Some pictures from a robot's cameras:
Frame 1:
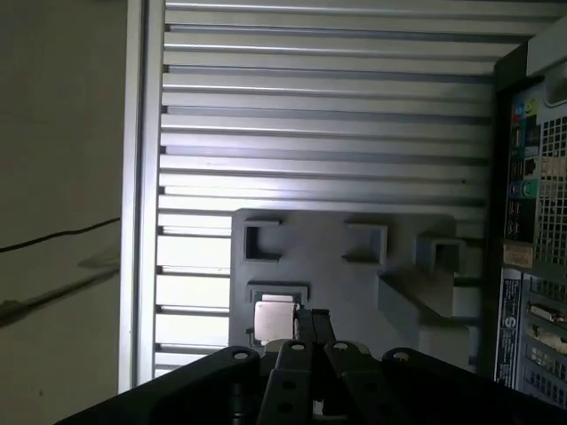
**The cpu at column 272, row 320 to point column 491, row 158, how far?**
Approximately 10.3in

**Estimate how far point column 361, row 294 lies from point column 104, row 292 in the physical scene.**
Approximately 44.2in

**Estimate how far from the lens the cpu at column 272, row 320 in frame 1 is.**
Approximately 12.9in

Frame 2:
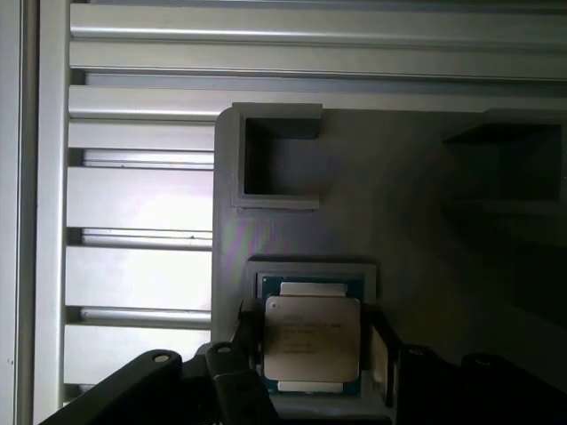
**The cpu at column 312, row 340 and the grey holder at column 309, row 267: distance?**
Approximately 1.3in

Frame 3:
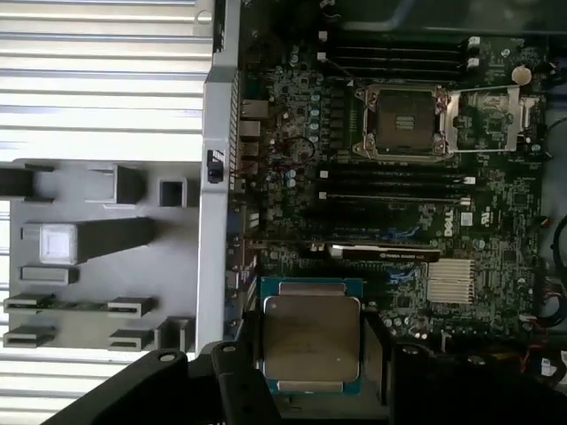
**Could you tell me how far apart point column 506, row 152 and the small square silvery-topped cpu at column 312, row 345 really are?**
Approximately 12.5in

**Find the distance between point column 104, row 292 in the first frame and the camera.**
Approximately 47.3in

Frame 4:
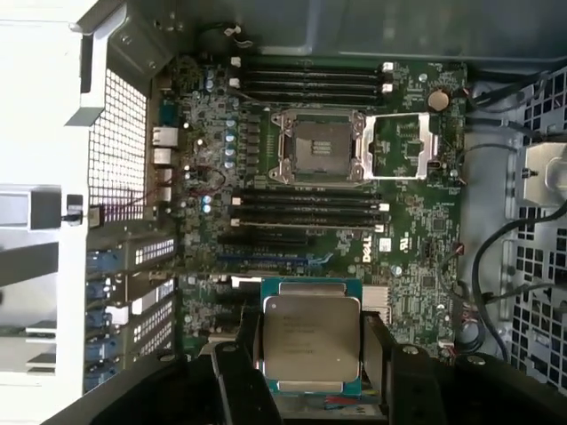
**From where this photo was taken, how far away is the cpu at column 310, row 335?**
Approximately 6.1in

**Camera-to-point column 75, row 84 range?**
Approximately 8.8in

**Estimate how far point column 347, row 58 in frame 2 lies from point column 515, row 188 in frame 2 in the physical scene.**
Approximately 3.8in

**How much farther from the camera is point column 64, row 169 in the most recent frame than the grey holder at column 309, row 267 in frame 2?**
2.0in

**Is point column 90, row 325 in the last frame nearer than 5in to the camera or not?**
No

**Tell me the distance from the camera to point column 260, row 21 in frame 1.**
Approximately 13.4in

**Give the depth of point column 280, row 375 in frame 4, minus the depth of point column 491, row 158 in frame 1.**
-7.2in

